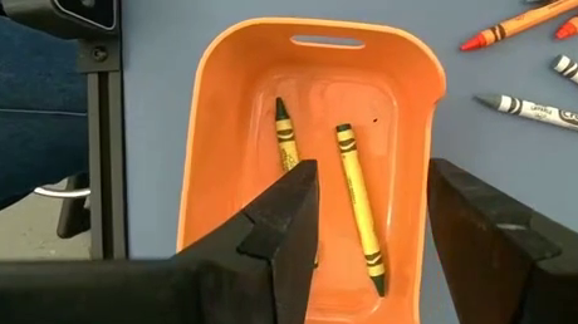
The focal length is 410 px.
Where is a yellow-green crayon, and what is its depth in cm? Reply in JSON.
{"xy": [346, 140], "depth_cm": 21.6}
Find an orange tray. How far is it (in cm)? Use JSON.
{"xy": [368, 84], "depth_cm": 22.4}
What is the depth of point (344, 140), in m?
0.22
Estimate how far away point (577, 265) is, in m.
0.06
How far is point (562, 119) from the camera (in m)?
0.22
